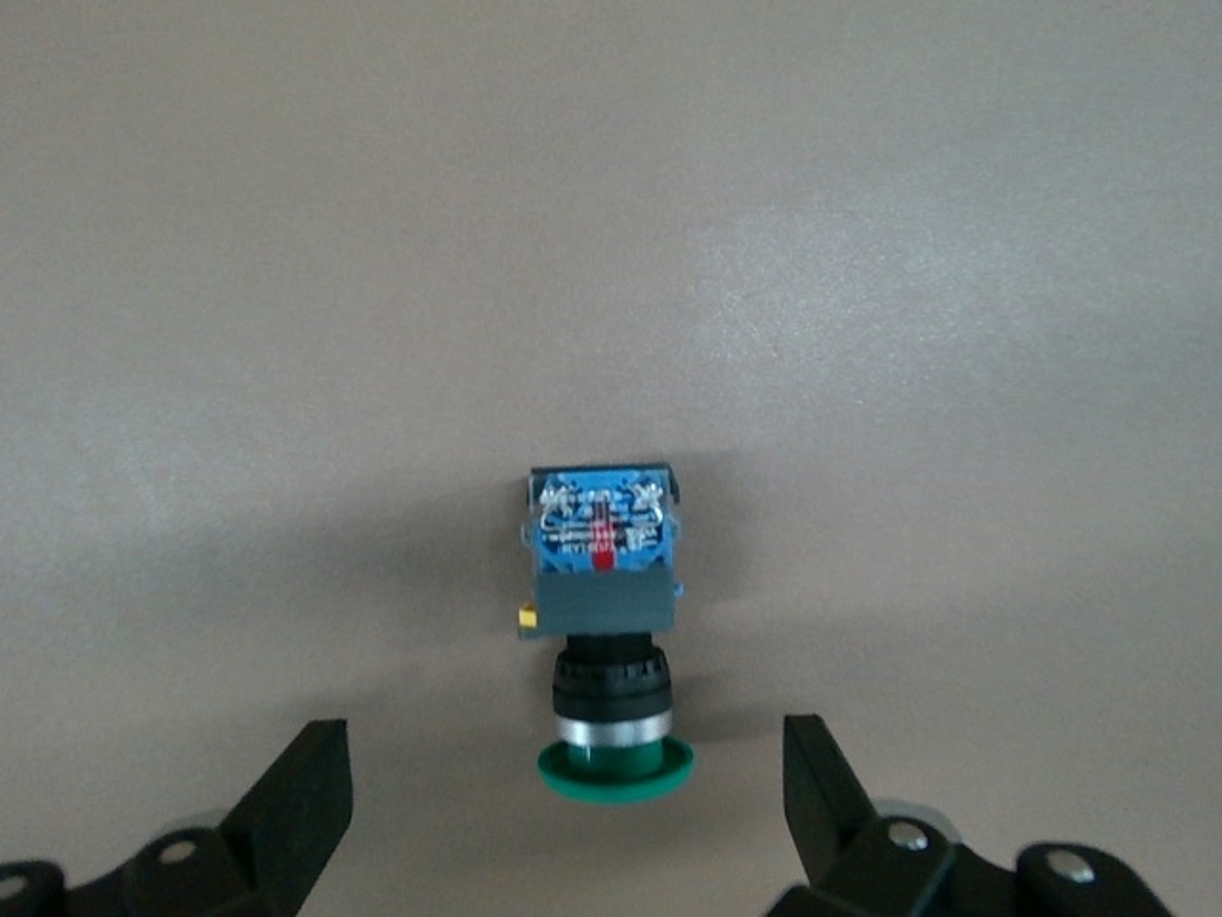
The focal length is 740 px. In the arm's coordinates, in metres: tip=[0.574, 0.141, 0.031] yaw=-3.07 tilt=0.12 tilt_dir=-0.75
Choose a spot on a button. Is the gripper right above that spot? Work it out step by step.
Button: at (606, 621)
Spot straight below the gripper: (572, 715)
Error right in the image ≈ 0.009 m
Error up in the image ≈ 0.022 m
Image right, in the arm's axes = (cos(yaw), sin(yaw)) = (cos(-3.07), sin(-3.07)) = (-0.997, -0.072)
Image up, in the arm's axes = (-sin(yaw), cos(yaw)) = (0.072, -0.997)
Move = error right * image right + error up * image up = 0.009 * (-0.997, -0.072) + 0.022 * (0.072, -0.997) = (-0.007, -0.023) m
New position = tip + move = (0.574, 0.141) + (-0.007, -0.023) = (0.567, 0.118) m
Distance to move = sqrt((-0.007)^2 + (-0.023)^2) = 0.024 m
Lined up (within 0.02 m)? 0.024 >= 0.02, so no
